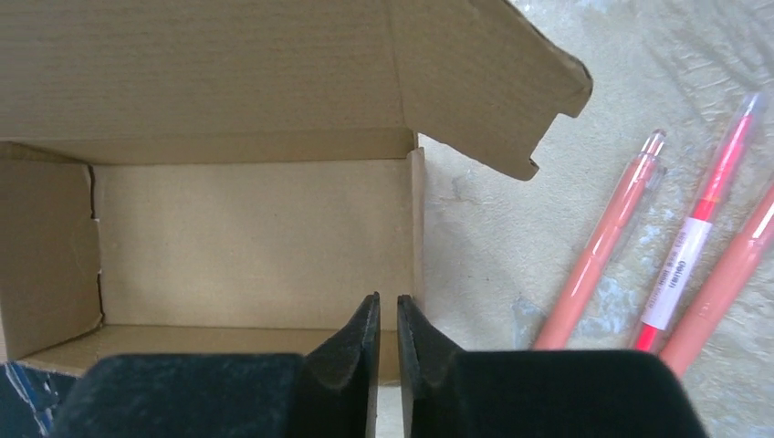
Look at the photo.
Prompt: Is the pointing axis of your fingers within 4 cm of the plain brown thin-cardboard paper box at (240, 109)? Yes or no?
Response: no

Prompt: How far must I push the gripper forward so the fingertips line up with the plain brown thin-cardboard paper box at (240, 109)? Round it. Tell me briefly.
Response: The plain brown thin-cardboard paper box at (240, 109): 3 cm.

